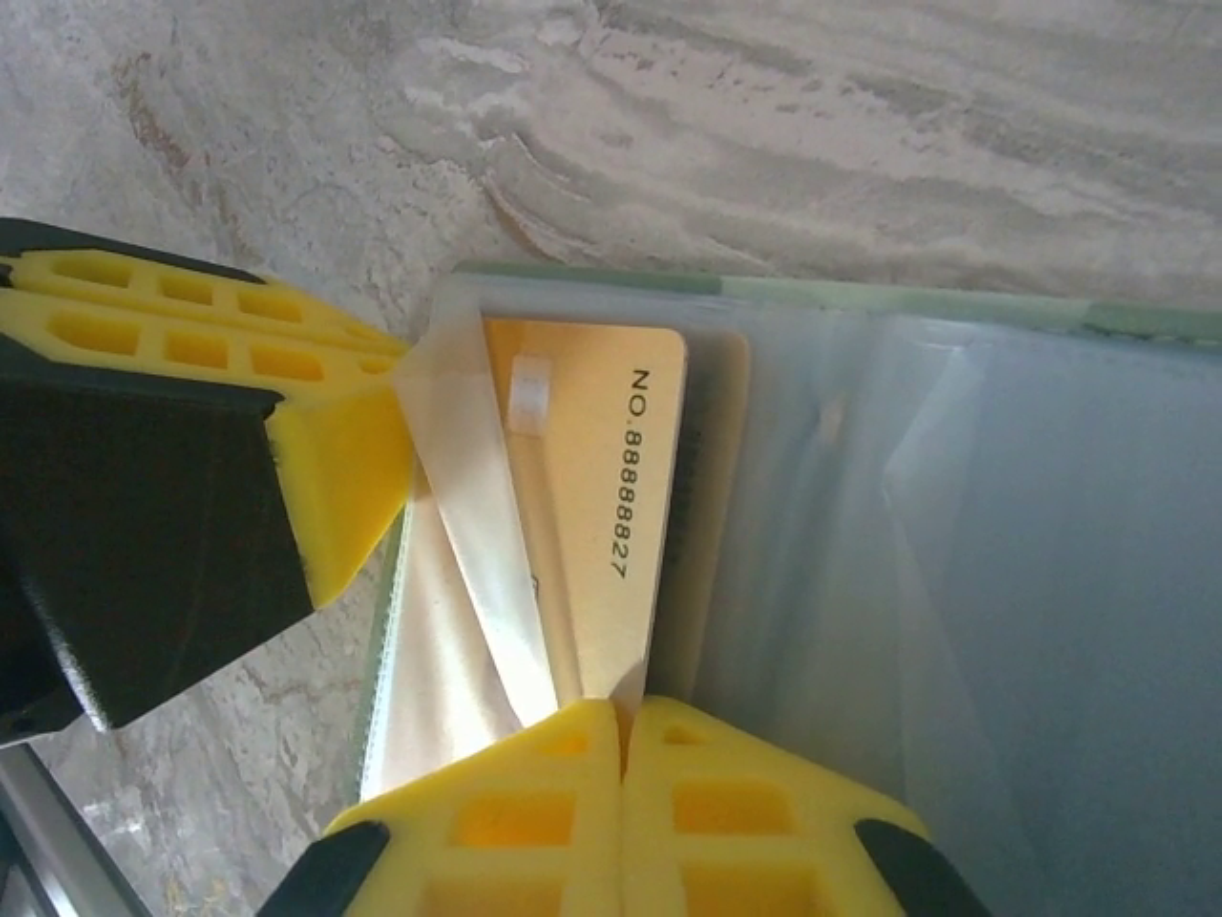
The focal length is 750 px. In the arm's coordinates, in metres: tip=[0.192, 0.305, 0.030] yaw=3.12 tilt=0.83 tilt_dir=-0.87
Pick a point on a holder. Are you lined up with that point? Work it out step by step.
Holder: pixel (993, 574)
Going straight down, the gripper lands at: (686, 720)
Error right in the picture ~ 0.043 m
Error up in the picture ~ 0.020 m
Picture right, in the arm's axes = (cos(yaw), sin(yaw)) = (cos(3.12), sin(3.12)) = (-1.000, 0.022)
Picture up, in the arm's axes = (-sin(yaw), cos(yaw)) = (-0.022, -1.000)
Move = error right * picture right + error up * picture up = 0.043 * (-1.000, 0.022) + 0.020 * (-0.022, -1.000) = (-0.043, -0.019) m
Target = tip + move = (0.192, 0.305) + (-0.043, -0.019) = (0.149, 0.286) m
Distance to move = sqrt((-0.043)**2 + (-0.019)**2) = 0.047 m
Lined up (within 0.02 m)? 0.047 >= 0.02, so no
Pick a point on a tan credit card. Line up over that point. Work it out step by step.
Tan credit card: pixel (602, 497)
Going straight down, the gripper lands at: (686, 720)
Error right in the picture ~ 0.002 m
Error up in the picture ~ 0.030 m
Picture right, in the arm's axes = (cos(yaw), sin(yaw)) = (cos(3.12), sin(3.12)) = (-1.000, 0.022)
Picture up, in the arm's axes = (-sin(yaw), cos(yaw)) = (-0.022, -1.000)
Move = error right * picture right + error up * picture up = 0.002 * (-1.000, 0.022) + 0.030 * (-0.022, -1.000) = (-0.003, -0.030) m
Target = tip + move = (0.192, 0.305) + (-0.003, -0.030) = (0.189, 0.275) m
Distance to move = sqrt((-0.003)**2 + (-0.030)**2) = 0.030 m
Lined up before moving (within 0.02 m)? 0.030 >= 0.02, so no
